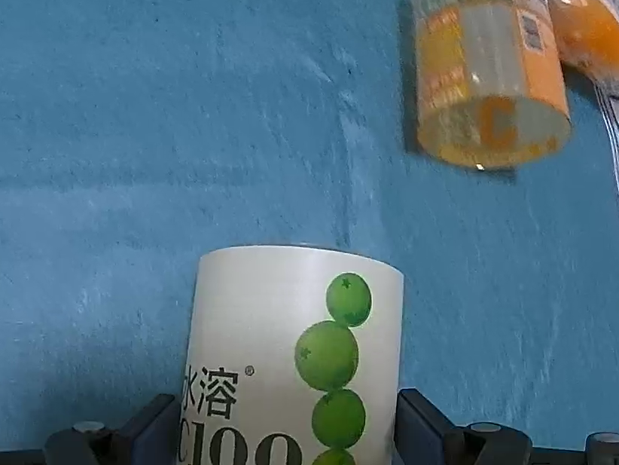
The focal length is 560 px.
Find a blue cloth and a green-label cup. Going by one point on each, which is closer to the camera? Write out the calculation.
Blue cloth: at (126, 50), depth ≈ 19.2 cm
Green-label cup: at (293, 353), depth ≈ 13.0 cm
Depths: 13.0 < 19.2
Answer: green-label cup
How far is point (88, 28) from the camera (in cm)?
18.8
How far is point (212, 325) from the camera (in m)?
0.139
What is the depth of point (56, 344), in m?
0.170
